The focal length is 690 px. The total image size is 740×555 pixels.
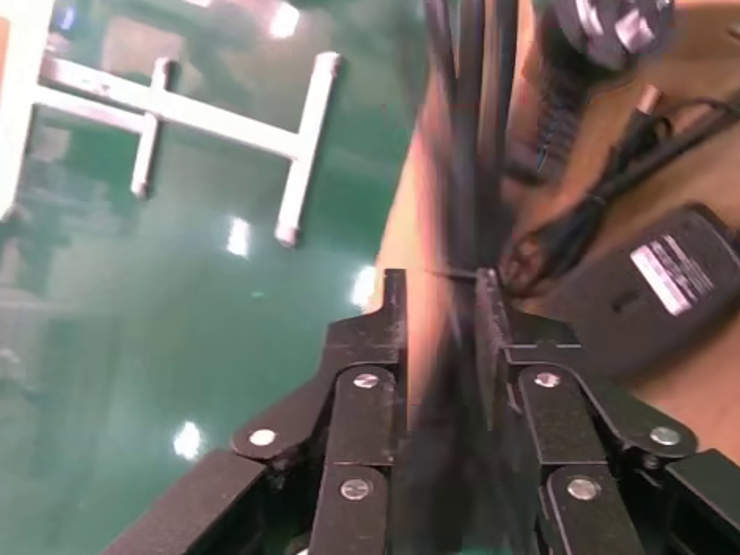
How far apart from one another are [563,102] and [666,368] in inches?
5.07

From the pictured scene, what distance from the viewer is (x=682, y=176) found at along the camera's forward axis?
30.2cm

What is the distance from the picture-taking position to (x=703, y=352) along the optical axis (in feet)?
0.943

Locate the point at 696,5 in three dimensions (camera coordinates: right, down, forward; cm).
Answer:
(13.2, -11.0, 27.0)

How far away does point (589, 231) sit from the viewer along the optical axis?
31.0 centimetres

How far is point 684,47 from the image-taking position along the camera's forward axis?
0.297 meters

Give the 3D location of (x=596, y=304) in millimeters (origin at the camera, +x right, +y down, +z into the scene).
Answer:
(97, 12, 289)

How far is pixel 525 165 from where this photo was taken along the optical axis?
1.070 feet

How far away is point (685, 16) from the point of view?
27.9 centimetres

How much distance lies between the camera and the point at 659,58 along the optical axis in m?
0.311

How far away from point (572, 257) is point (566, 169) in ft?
0.163

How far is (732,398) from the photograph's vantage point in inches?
10.94

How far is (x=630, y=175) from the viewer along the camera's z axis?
0.979 feet

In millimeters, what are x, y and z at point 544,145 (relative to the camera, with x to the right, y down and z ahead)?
(83, -63, 323)
